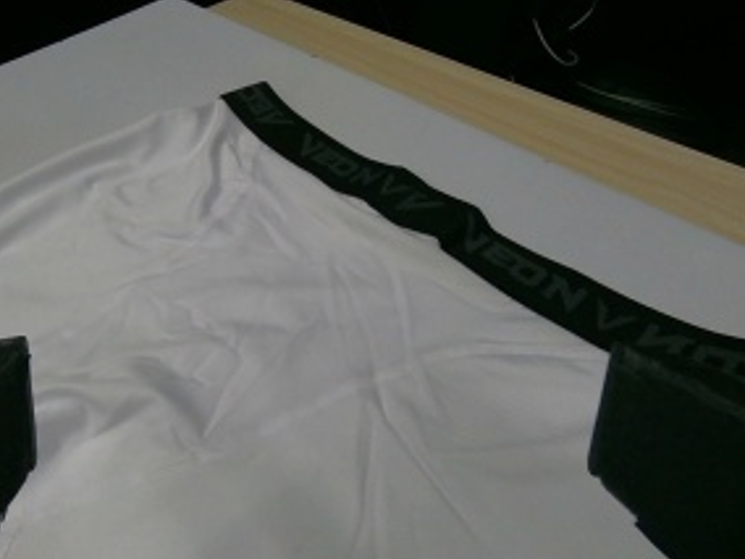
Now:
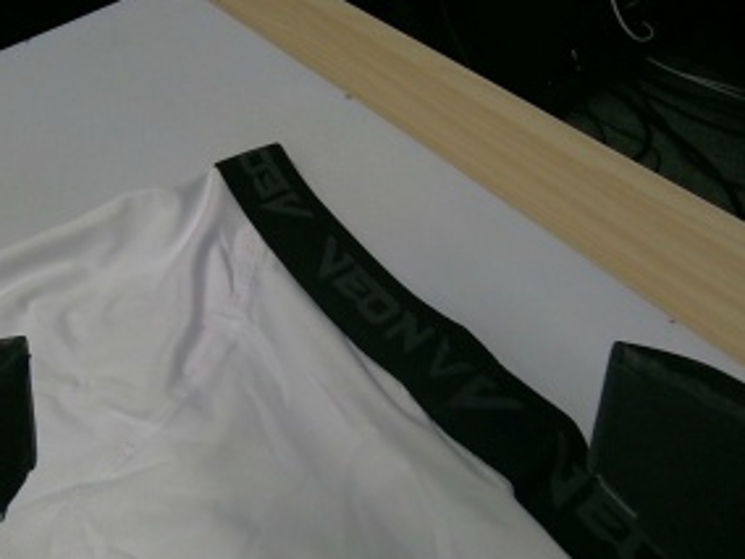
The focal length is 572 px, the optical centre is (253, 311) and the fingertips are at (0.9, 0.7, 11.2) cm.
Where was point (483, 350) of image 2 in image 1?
[417, 179]
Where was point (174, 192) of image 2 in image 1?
[193, 111]
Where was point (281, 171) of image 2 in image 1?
[268, 98]
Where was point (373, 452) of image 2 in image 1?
[346, 239]
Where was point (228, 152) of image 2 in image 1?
[229, 88]
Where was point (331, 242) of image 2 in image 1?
[308, 136]
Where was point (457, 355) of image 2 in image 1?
[399, 182]
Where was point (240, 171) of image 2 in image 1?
[238, 100]
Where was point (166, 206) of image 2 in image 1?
[187, 120]
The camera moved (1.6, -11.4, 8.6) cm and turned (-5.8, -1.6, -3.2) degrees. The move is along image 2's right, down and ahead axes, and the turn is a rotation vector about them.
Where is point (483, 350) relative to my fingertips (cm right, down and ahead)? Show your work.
In image 1: (417, 179)
Lens distortion: small
Without the rotation = (417, 179) rotated by (5.8, 1.6, 3.2) degrees = (448, 125)
Shift in y = 125 - 350 = -225 px
Pixels from centre = 125 - 311 = -186 px
Depth = (focal length * move down - pixels from centre * move ahead) / shift = (572 * (-11.4) - (-186) * 8.6) / (-225) = (-6520.8 - (-1599.6)) / (-225) = -4921.2 / (-225) = 21.9 cm
Right of the camera = (x - centre x) * depth / focal length = (483 - 253) * 21.9 / 572 = 8.8 cm
Down from the camera = (y - centre y) * depth / focal length = (350 - 311) * 21.9 / 572 = 1.5 cm
From the fingertips = (right, down, depth) - fingertips = (8.8, 1.5, 21.9) - (0.9, 0.7, 11.2) = (7.9, 0.8, 10.7) cm
Is that point where the fingertips would close? no
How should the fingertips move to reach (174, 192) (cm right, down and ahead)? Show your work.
In image 1: (193, 111)
Lens distortion: small
Without the rotation = (193, 111) rotated by (5.8, 1.6, 3.2) degrees = (220, 41)
Shift in y = 41 - 192 = -151 px
Pixels from centre = 41 - 311 = -270 px
Depth = (focal length * move down - pixels from centre * move ahead) / shift = (572 * (-11.4) - (-270) * 8.6) / (-151) = (-6520.8 - (-2322)) / (-151) = -4198.8 / (-151) = 27.8 cm
Right of the camera = (x - centre x) * depth / focal length = (174 - 253) * 27.8 / 572 = -3.8 cm
Down from the camera = (y - centre y) * depth / focal length = (192 - 311) * 27.8 / 572 = -5.8 cm
From the fingertips = (right, down, depth) - fingertips = (-3.8, -5.8, 27.8) - (0.9, 0.7, 11.2) = (-4.7, -6.5, 16.6) cm
Is that point where the fingertips would close? no
